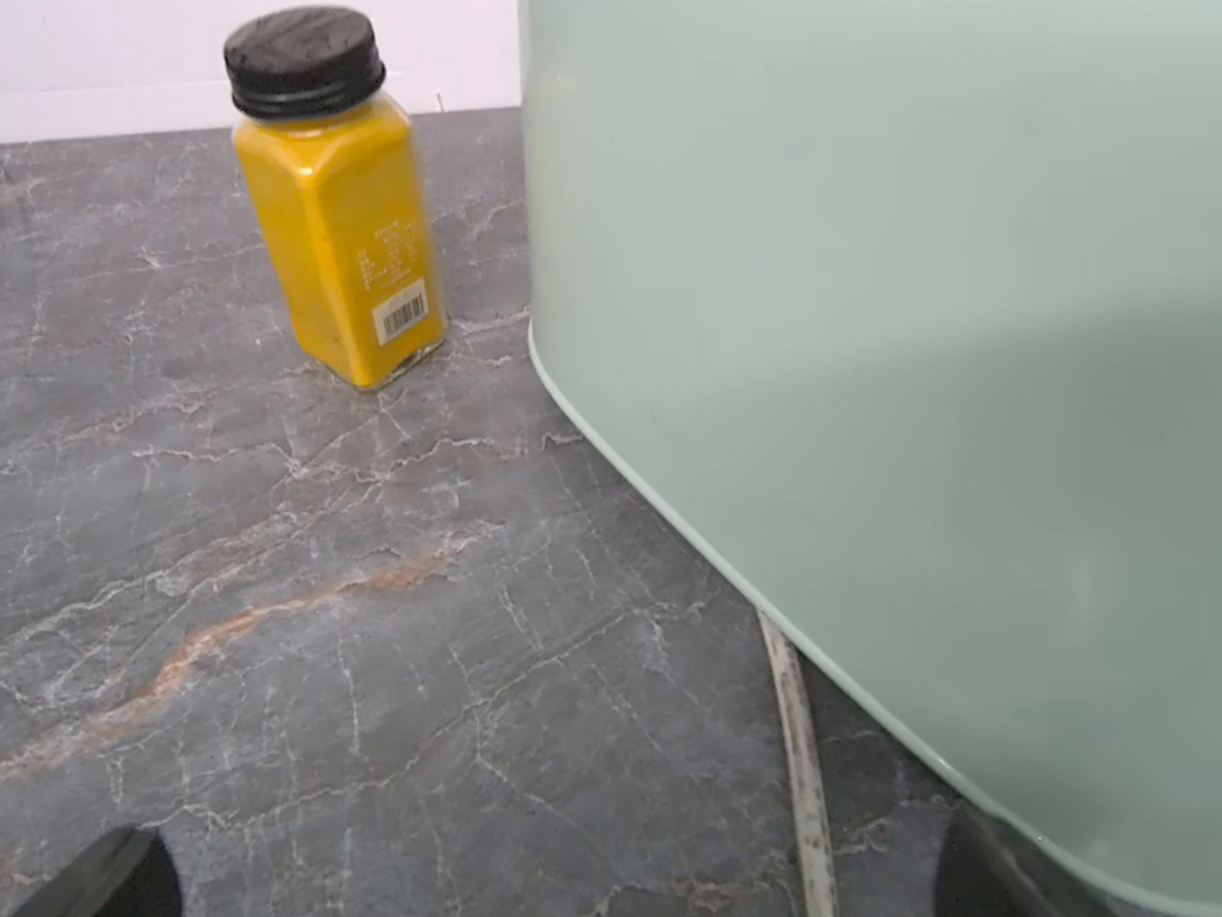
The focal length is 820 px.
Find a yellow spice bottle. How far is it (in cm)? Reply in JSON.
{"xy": [335, 223], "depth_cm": 24.2}
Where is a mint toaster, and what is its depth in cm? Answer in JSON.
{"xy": [1118, 301], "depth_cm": 10.4}
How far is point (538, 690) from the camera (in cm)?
20.8
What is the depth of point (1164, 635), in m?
0.122
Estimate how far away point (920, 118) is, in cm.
11.5
